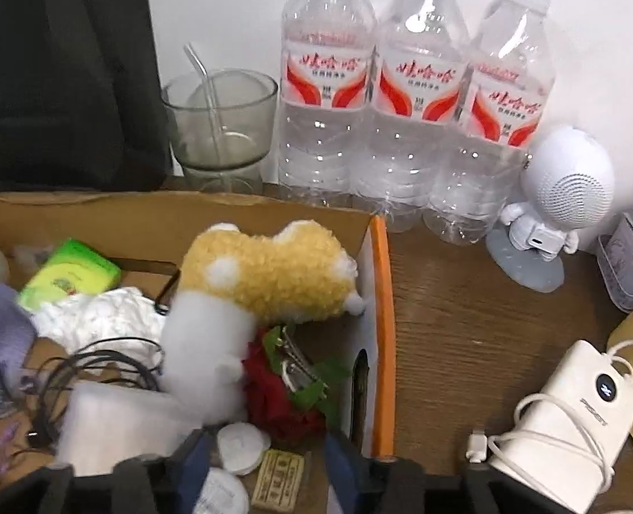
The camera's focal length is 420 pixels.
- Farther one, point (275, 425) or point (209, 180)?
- point (209, 180)
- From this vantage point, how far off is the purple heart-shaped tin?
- I'd need a view that shows the purple heart-shaped tin, and this one doesn't.
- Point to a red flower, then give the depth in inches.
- (286, 396), 7.7 inches
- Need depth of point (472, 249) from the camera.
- 14.0 inches
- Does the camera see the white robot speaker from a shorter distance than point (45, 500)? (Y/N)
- N
